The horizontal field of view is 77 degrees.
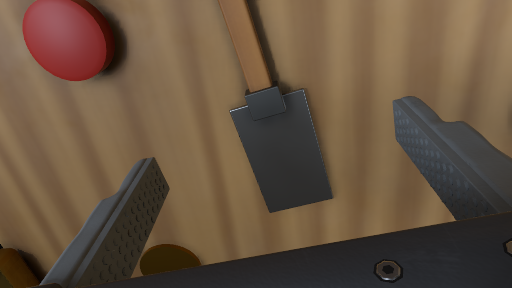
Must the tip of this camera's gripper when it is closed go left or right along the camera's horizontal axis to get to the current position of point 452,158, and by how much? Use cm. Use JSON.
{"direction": "right", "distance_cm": 5.1}

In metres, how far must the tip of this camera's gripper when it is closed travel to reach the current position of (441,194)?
0.07

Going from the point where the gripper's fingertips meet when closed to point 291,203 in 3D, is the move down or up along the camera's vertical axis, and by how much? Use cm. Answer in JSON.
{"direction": "down", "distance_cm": 4.8}

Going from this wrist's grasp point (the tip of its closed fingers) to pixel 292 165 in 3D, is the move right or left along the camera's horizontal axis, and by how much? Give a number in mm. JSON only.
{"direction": "right", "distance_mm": 21}

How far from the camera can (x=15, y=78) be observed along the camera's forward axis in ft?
0.76

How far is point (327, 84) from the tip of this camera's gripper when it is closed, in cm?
9.5

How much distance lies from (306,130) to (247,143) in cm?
4.5

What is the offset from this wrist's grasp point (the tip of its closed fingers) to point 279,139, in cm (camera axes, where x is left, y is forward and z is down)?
(-1.0, 9.1, -0.5)

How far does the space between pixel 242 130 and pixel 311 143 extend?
53 millimetres

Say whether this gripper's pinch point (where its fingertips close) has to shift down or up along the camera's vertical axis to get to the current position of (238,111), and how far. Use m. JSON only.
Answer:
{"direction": "up", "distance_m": 0.025}

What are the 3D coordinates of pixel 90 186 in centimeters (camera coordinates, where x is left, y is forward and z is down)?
(14.0, 27.6, 3.6)

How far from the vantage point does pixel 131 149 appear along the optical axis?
0.26m

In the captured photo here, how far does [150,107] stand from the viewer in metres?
0.24

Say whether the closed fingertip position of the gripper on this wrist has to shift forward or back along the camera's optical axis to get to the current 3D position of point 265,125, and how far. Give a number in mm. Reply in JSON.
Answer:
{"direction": "forward", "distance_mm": 86}

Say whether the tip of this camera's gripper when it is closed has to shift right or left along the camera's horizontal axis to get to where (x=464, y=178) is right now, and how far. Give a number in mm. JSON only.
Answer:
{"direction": "right", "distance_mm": 49}

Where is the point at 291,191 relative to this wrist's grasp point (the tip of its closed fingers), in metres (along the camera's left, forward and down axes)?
(-0.022, 0.113, 0.037)

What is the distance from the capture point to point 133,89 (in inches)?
9.16

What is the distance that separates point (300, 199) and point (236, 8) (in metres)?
0.15

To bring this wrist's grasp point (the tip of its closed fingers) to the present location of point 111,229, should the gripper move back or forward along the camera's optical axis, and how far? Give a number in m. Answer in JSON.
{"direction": "back", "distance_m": 0.039}

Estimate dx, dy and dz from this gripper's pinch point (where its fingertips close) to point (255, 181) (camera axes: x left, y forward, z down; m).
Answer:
(0.008, 0.115, 0.029)
